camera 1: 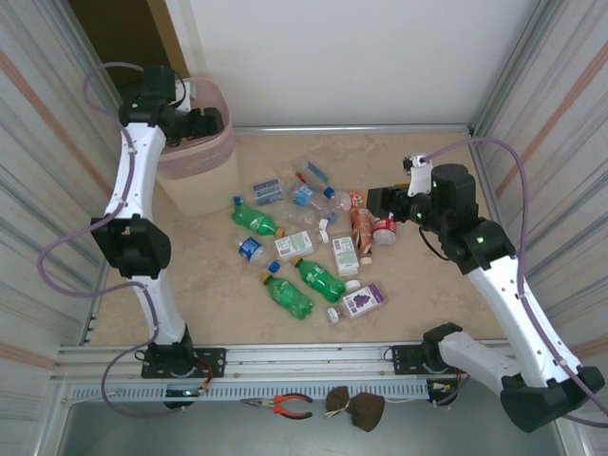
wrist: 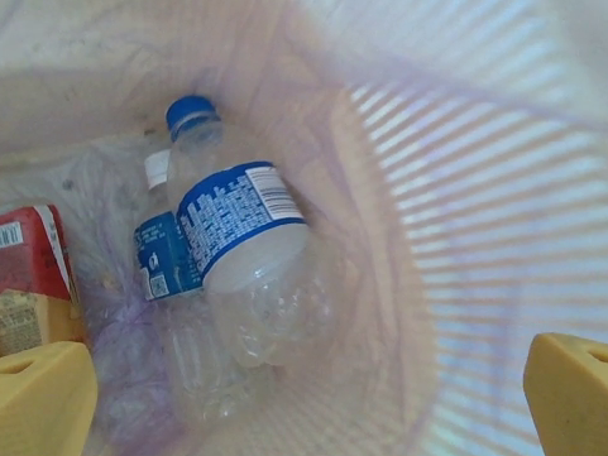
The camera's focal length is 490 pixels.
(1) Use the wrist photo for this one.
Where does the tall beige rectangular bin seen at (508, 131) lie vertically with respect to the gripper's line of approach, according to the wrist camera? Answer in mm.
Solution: Up by 30 millimeters
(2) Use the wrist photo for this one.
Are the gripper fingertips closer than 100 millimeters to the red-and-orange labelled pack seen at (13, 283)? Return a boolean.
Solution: False
